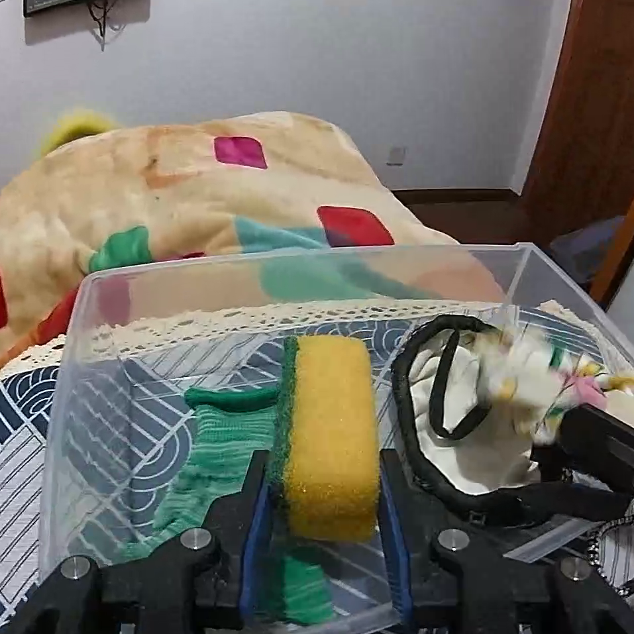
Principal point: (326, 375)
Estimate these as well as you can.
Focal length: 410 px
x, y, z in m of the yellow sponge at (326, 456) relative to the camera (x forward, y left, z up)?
(0.103, 0.001, -0.025)
